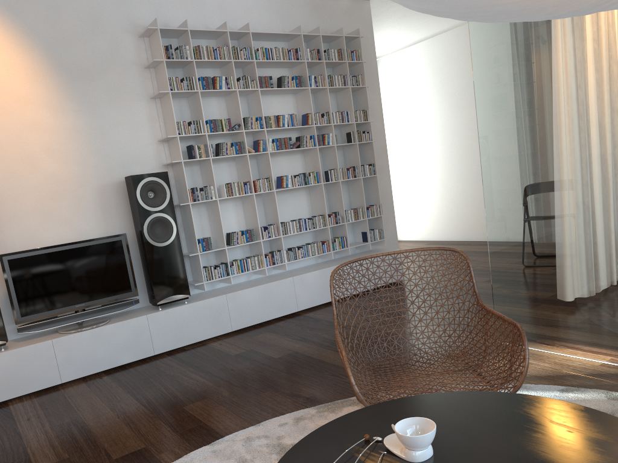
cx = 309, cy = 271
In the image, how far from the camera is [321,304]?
15.9ft

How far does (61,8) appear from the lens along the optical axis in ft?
12.4

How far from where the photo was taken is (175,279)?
13.2ft

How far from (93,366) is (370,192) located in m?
3.05

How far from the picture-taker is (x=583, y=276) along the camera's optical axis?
8.79 feet

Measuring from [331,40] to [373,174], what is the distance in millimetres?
1303

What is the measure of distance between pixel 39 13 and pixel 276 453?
11.2ft

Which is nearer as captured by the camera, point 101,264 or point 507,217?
point 507,217

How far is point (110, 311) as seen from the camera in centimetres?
388

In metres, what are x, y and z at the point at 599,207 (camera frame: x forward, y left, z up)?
(2.54, -1.38, 0.30)

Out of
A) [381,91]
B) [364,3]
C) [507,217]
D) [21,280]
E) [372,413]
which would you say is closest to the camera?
[372,413]

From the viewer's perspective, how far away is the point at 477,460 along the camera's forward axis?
1130 millimetres

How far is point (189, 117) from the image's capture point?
4.34 meters

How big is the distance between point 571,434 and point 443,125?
6.64 metres

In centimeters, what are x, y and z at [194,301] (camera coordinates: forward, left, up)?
(411, 89, -23)

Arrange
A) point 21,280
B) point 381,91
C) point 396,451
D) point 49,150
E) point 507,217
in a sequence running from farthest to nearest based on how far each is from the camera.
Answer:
point 381,91
point 49,150
point 21,280
point 507,217
point 396,451

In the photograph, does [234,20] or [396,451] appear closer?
[396,451]

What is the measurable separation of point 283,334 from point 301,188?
5.16ft

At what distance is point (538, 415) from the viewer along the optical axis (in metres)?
1.28

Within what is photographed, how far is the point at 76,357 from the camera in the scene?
3615mm

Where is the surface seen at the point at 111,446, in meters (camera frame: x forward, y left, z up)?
(2.55, 0.94, -0.84)

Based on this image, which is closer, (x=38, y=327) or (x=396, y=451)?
(x=396, y=451)

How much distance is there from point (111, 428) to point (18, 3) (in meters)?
2.93
